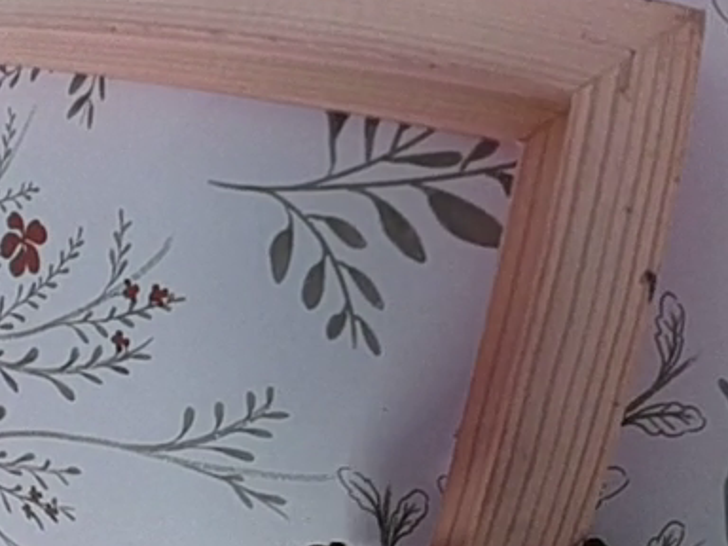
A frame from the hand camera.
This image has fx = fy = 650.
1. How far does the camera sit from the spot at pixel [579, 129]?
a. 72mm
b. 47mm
a.
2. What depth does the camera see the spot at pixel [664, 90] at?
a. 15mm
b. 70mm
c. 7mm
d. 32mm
b.
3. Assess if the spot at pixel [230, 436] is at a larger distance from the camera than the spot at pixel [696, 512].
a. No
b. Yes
b.
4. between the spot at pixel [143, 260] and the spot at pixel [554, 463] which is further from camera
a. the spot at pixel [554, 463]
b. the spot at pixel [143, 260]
b.
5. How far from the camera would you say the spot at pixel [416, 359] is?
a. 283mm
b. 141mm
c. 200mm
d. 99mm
d.
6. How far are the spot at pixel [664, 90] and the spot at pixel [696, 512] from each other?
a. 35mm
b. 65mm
b.
